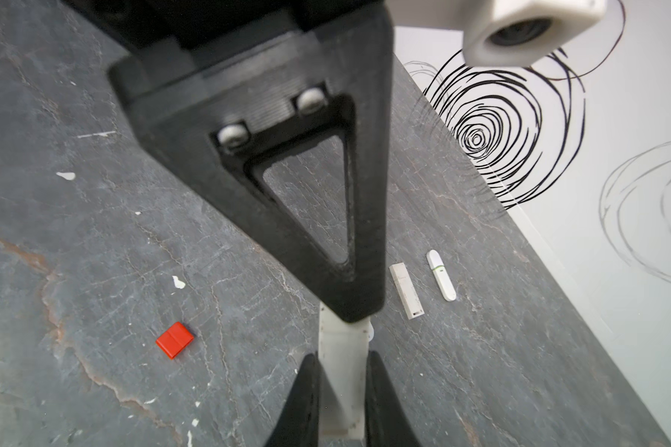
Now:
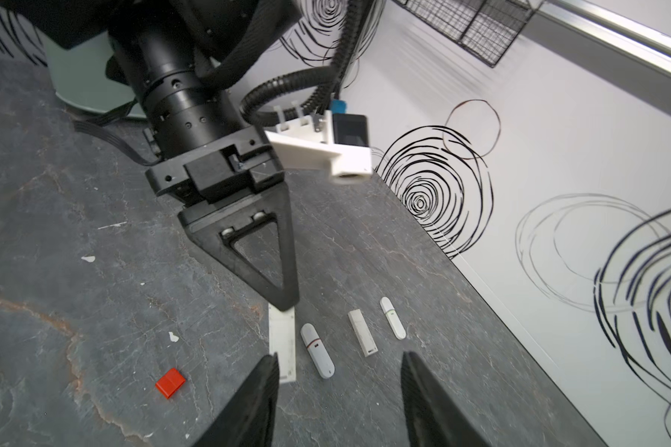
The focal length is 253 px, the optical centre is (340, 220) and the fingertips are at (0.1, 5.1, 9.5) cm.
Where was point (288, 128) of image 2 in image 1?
out of view
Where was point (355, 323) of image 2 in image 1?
[398, 279]
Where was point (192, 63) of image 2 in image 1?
out of view
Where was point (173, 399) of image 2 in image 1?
[180, 359]
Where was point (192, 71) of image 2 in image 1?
out of view
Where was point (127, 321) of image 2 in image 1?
[120, 259]
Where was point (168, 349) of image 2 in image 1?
[172, 297]
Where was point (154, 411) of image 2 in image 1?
[157, 373]
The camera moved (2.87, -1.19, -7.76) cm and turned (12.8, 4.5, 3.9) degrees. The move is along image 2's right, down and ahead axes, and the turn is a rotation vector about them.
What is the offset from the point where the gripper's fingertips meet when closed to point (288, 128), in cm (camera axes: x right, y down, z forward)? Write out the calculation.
In image 1: out of view, so can't triangulate
Depth by eye: about 18.7 cm
Right of the camera: about -3.9 cm
Down from the camera: about -6.3 cm
From the fingertips = (right, down, depth) - fingertips = (-3.9, -6.3, 18.7) - (0.1, 5.1, 9.5) = (-4.0, -11.4, 9.2) cm
If I closed now, would that point be between the fingertips? no
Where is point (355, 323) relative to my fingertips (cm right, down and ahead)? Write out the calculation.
In image 1: (398, 279)
Lens distortion: small
Without the rotation = (398, 279) rotated by (-12.8, -4.5, -3.9) degrees = (387, 338)
Parallax in x = 387 - 355 = 32 px
Pixels from centre = 387 - 340 = 47 px
Depth = (focal length * move right - pixels from centre * move ahead) / parallax = (253 * 2.87 - 47 * (-7.76)) / 32 = (726.11 - (-364.72)) / 32 = 1090.83 / 32 = 34.1 cm
Right of the camera: about 2.0 cm
Down from the camera: about 13.0 cm
From the fingertips = (right, down, depth) - fingertips = (2.0, 13.0, 34.1) - (0.1, 5.1, 9.5) = (1.9, 7.9, 24.6) cm
If I closed now, would that point be between the fingertips? no
